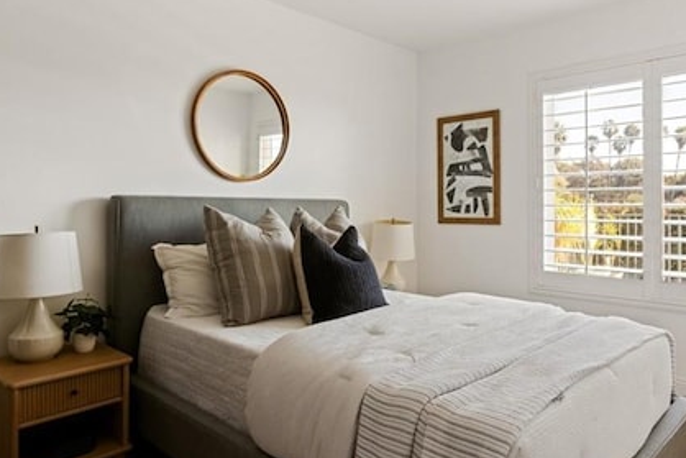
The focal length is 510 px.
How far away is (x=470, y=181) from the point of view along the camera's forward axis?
13.2 ft

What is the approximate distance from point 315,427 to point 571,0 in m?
3.04

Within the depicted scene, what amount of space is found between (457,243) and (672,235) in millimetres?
1509

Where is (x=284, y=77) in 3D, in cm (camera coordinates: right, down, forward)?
(-39, -101, 335)

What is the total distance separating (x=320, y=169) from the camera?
12.0 ft

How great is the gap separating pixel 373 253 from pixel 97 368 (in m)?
2.10

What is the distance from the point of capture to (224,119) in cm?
305

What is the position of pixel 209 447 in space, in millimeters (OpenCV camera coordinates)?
(-495, 804, 1958)

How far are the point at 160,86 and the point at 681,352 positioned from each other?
3.41 m

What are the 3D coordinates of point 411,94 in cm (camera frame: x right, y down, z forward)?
(59, -116, 433)

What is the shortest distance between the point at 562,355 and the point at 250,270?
1348 mm

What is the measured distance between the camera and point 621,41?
321 centimetres

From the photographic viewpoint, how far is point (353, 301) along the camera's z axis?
7.59ft

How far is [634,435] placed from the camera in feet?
5.67

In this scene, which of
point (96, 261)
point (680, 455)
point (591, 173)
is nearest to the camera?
point (680, 455)

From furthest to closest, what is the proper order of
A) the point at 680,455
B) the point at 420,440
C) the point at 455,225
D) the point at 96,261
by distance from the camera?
the point at 455,225
the point at 96,261
the point at 680,455
the point at 420,440

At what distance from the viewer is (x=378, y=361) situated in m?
1.63

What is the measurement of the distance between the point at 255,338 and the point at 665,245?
8.39ft

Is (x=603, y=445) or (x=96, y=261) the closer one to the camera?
(x=603, y=445)

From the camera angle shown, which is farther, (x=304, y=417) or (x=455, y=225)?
(x=455, y=225)

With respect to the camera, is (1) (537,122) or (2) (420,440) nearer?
(2) (420,440)

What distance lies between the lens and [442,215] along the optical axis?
4.24 m

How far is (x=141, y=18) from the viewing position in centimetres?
265
